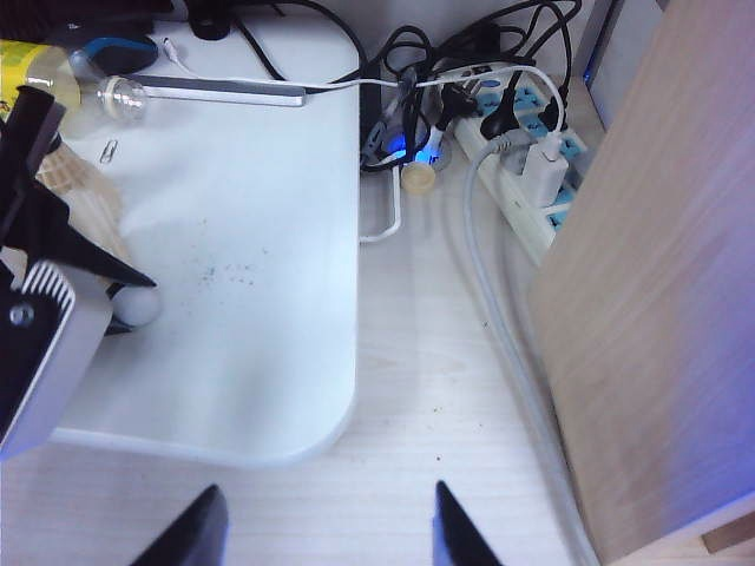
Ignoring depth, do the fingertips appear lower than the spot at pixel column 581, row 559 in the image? No.
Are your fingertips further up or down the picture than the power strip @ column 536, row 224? The fingertips are further down in the picture.
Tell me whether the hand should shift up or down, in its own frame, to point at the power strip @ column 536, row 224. In the gripper's frame, the vertical direction toward the power strip @ column 536, row 224 is down.
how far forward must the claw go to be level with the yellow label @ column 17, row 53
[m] To be level with the yellow label @ column 17, row 53, the gripper must still advance 0.356m.
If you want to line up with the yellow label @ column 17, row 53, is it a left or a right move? To reach the yellow label @ column 17, row 53, the hand has to go left.
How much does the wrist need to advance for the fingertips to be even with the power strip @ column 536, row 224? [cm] The axial distance from the jaws to the power strip @ column 536, row 224 is 34.0cm.
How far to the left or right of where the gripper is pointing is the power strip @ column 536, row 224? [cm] Centering the tool tip on the power strip @ column 536, row 224 calls for a sideways translation of 12.6cm to the right.
